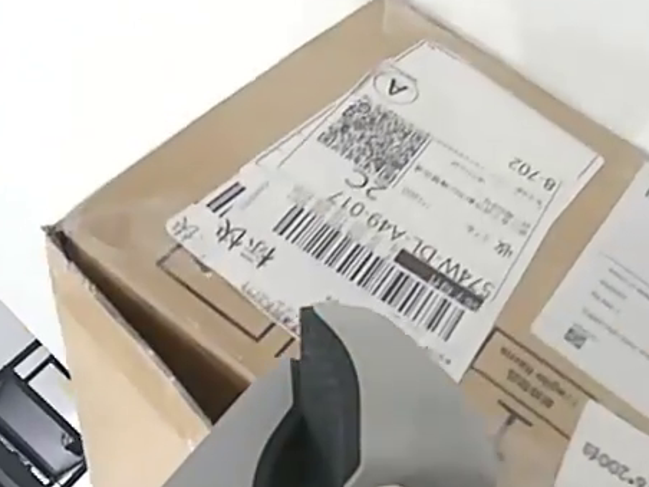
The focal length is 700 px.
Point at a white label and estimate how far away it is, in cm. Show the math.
Position in the image: (414, 198)
Edges: (289, 135), (511, 288)
Apparent size = √((511 - 289)² + (288 - 135)²) = 270 px
True size ≈ 7.4 cm
Distance from the camera = focal length · true size / apparent size = 700 · 7.4 / 270 = 19.2 cm
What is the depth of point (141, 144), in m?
0.420
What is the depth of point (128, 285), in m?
0.164
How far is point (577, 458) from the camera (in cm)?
16.5
